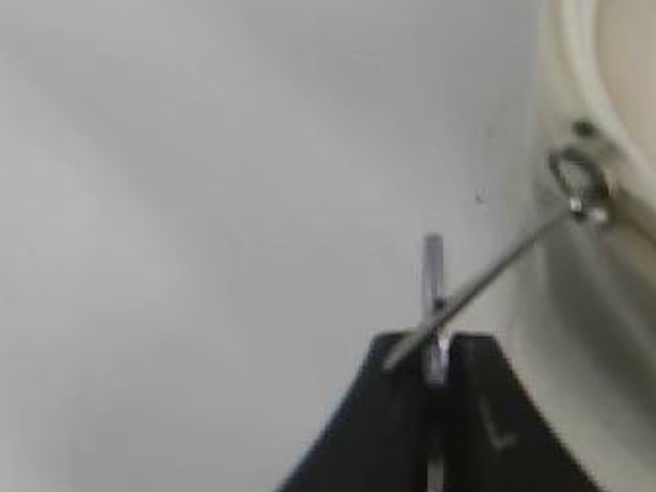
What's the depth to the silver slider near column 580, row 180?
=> Roughly 10.3 centimetres from the viewpoint.
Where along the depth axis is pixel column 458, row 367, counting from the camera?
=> Around 10.7 centimetres.
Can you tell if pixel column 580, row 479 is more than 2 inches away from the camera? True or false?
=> True
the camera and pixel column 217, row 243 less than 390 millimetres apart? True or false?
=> True
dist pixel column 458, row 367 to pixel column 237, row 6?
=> Just about 20.9 centimetres.
